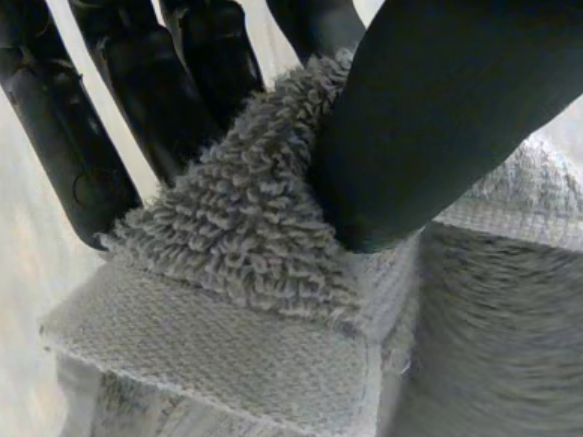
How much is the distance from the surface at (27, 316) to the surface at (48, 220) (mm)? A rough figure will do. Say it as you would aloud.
Ninety millimetres.

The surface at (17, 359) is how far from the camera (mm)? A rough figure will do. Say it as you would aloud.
Five hundred twenty-six millimetres.

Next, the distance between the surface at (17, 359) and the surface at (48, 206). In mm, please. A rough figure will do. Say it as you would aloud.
One hundred forty-four millimetres.

